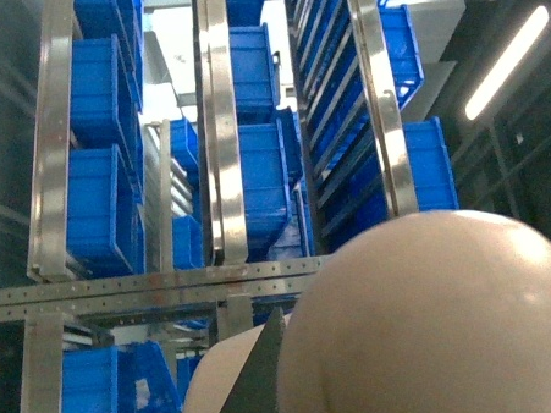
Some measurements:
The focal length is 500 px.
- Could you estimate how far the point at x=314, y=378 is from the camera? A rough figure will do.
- 7 centimeters.
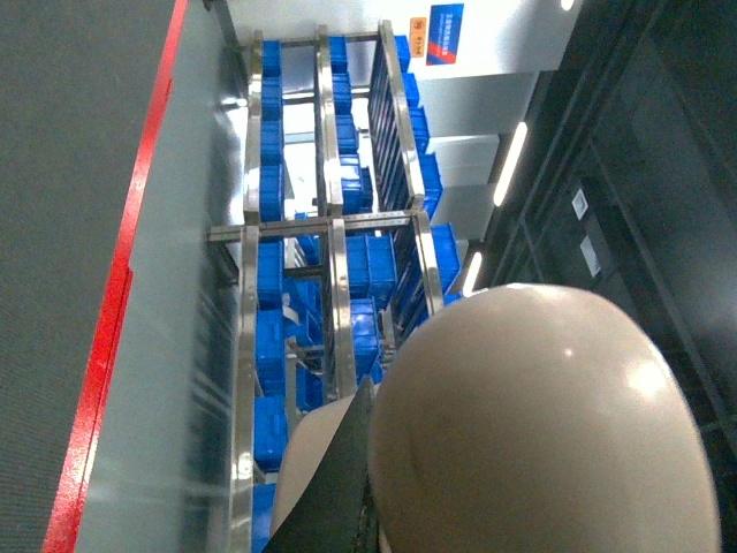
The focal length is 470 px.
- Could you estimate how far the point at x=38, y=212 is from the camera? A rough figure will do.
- 30 centimeters.
